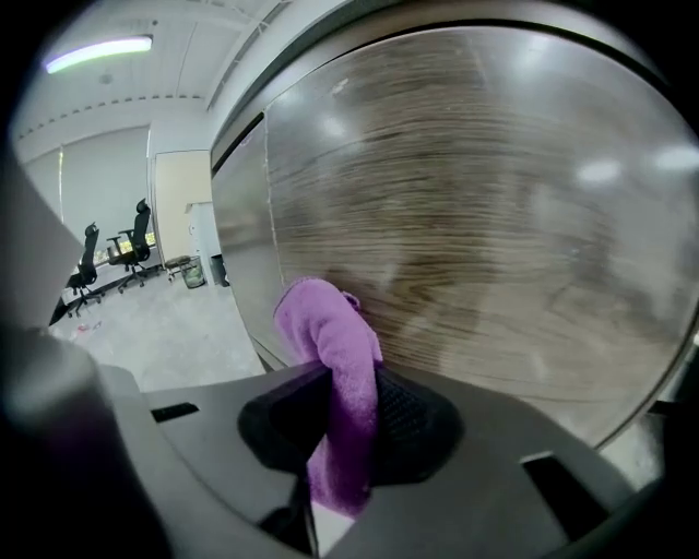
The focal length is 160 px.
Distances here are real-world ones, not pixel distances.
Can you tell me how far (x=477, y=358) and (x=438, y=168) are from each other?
0.096 m

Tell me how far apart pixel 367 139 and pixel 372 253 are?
0.059 metres

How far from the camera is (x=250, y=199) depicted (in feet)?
0.701

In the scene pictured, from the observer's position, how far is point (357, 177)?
7.6cm

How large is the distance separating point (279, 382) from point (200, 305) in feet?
4.915

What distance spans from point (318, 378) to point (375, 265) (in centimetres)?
6.7

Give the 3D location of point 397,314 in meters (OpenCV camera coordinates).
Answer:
(0.026, 0.020, 0.091)

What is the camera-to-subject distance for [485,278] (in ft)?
0.201

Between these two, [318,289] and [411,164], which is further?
[318,289]

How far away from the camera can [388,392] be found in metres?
0.077

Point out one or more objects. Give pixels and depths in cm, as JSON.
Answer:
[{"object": "purple cloth", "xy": [331, 359], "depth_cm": 9.0}, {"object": "sink cabinet", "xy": [492, 218], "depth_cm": 5.3}]

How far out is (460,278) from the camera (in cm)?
6.7

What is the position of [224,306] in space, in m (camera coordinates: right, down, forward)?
(-0.908, 0.190, 1.004)

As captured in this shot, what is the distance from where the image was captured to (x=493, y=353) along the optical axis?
67mm

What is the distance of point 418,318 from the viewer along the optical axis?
84 mm

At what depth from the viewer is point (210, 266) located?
129.7 cm

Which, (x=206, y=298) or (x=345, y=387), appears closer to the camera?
(x=345, y=387)

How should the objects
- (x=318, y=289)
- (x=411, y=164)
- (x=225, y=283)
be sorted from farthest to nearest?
(x=225, y=283), (x=318, y=289), (x=411, y=164)
